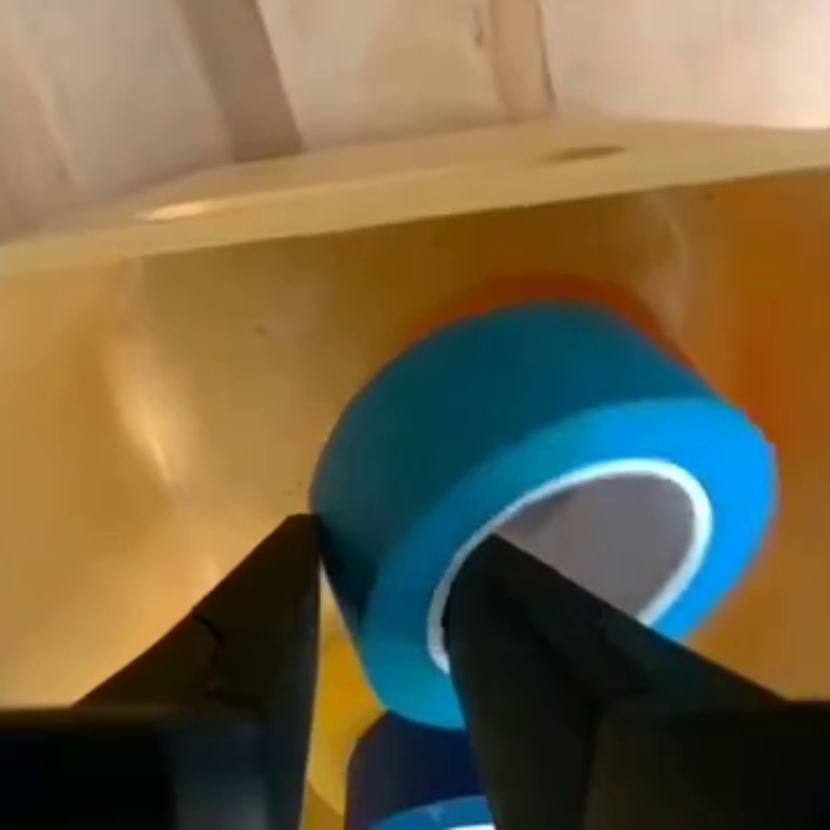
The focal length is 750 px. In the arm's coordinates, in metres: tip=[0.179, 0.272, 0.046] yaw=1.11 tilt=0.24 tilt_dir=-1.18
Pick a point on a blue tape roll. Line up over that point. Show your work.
Blue tape roll: at (536, 402)
Spot straight below the gripper: (387, 541)
Error right in the image ~ 0.015 m
Error up in the image ~ 0.030 m
Image right, in the arm's axes = (cos(yaw), sin(yaw)) = (cos(1.11), sin(1.11)) = (0.445, 0.896)
Image up, in the arm's axes = (-sin(yaw), cos(yaw)) = (-0.896, 0.445)
Move = error right * image right + error up * image up = 0.015 * (0.445, 0.896) + 0.030 * (-0.896, 0.445) = (-0.020, 0.027) m
Target = tip + move = (0.179, 0.272) + (-0.020, 0.027) = (0.159, 0.299) m
Length of the move = sqrt((-0.020)**2 + 0.027**2) = 0.034 m
Already lined up (within 0.02 m)? 0.034 >= 0.02, so no
